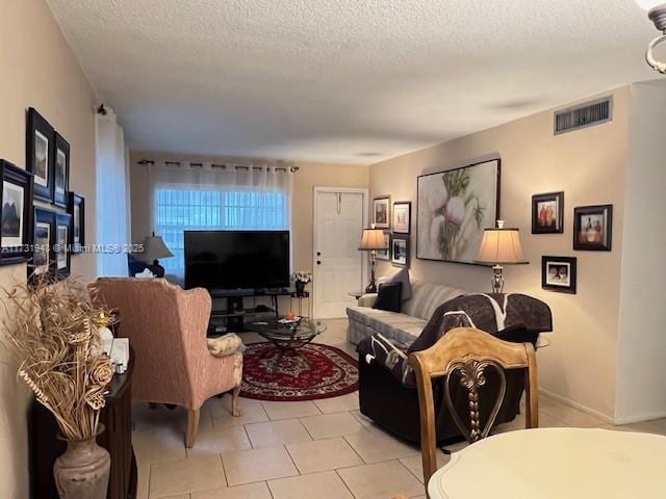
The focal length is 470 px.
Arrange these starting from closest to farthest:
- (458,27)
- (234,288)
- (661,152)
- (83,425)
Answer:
(83,425) < (458,27) < (661,152) < (234,288)

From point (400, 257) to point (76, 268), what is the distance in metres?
4.46

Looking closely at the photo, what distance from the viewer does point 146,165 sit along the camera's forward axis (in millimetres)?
6391

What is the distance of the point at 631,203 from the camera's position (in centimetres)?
338

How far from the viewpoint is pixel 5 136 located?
1617 mm

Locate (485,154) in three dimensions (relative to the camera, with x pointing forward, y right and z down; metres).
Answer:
(4.82, 1.57, -0.98)

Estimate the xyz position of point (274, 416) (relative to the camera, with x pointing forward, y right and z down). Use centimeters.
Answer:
(359, -45, 128)

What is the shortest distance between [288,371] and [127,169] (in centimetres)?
315

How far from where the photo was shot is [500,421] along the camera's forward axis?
327 cm

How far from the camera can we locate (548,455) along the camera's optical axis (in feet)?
4.24

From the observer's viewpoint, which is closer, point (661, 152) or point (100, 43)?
point (100, 43)

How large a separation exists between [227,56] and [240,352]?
2.13 meters

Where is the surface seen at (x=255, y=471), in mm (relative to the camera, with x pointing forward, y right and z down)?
(2764, -457, 1308)

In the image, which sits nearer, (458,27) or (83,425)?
(83,425)

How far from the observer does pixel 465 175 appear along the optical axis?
5.07 metres

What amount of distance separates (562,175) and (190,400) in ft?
11.0

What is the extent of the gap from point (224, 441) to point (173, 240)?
13.0 feet

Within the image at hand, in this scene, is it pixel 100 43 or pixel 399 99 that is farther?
pixel 399 99

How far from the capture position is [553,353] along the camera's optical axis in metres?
3.98

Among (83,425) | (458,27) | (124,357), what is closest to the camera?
(83,425)

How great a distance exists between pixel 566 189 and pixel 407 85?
160cm

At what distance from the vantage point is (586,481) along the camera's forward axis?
116 cm

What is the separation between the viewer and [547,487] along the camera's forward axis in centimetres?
112
